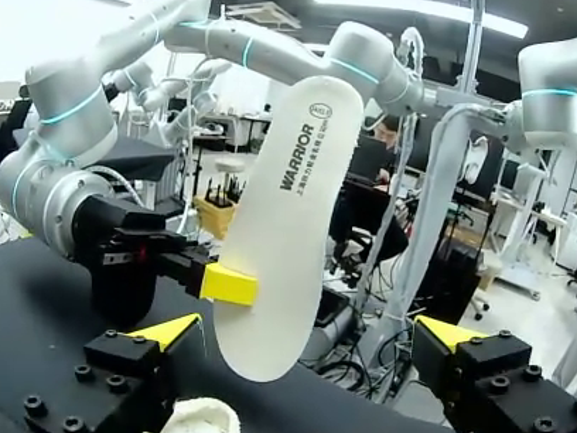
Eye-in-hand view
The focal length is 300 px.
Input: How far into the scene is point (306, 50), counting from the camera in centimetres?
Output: 51.3
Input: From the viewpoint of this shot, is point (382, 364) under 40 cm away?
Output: No
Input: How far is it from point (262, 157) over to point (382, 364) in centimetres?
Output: 117.0
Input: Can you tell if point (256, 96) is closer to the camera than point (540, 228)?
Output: No
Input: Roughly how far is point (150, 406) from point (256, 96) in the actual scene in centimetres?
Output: 665.6
